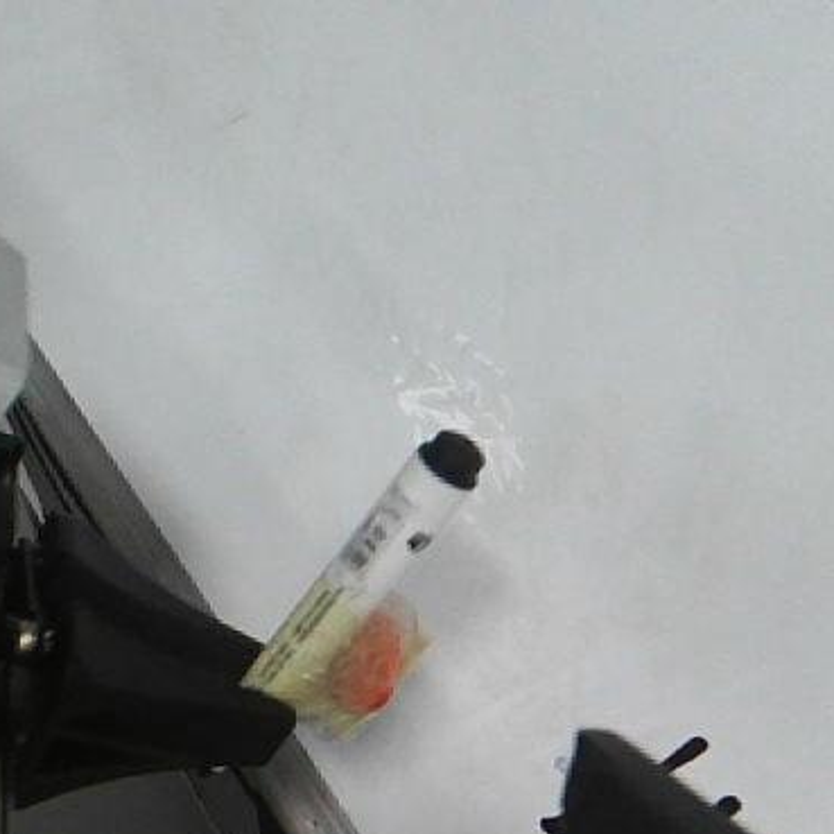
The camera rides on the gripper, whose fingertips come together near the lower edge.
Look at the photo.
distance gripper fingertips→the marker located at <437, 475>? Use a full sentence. From the end effector fingertips to the marker located at <437, 475> it is 13.9 cm.
